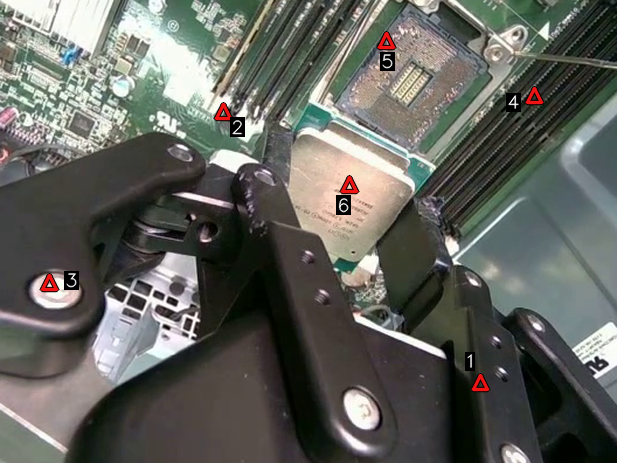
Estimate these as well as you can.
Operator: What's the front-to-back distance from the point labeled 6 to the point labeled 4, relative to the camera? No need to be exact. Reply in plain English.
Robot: Roughly 7 centimetres.
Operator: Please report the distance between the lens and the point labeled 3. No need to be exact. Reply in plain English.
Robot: It's about 6 centimetres away.
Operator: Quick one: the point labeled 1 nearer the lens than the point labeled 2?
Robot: yes
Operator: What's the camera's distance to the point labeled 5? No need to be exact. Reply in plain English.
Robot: Roughly 21 centimetres.
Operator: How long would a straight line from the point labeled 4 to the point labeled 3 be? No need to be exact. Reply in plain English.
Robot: Straight line: 24 centimetres.
